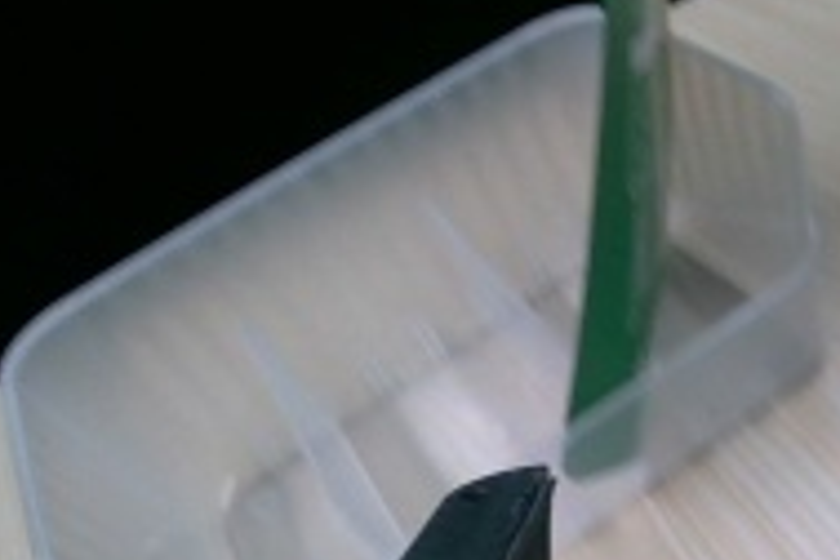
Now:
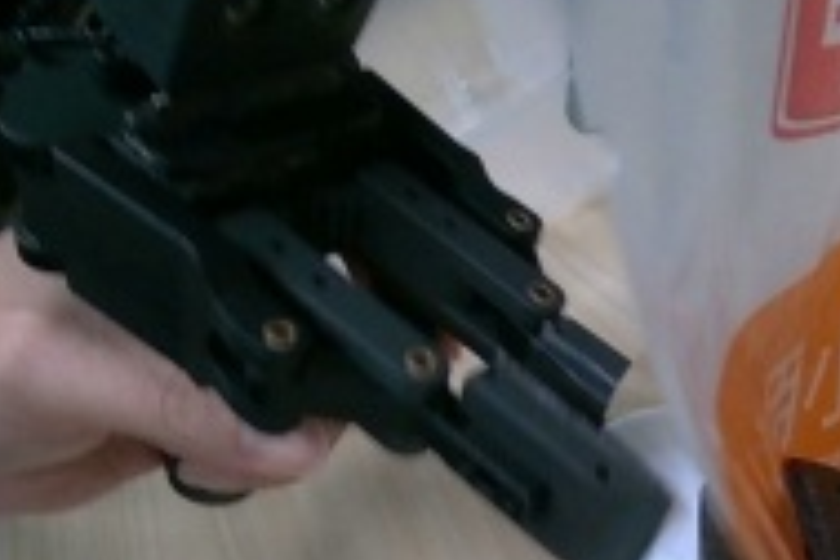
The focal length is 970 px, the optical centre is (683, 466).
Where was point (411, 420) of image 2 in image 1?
moved
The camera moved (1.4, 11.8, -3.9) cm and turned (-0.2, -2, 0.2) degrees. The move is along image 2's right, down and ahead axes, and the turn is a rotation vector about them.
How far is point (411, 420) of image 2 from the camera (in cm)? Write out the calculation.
Same point in image 1: it moved, so can't triangulate
Depth ≈ 16.8 cm
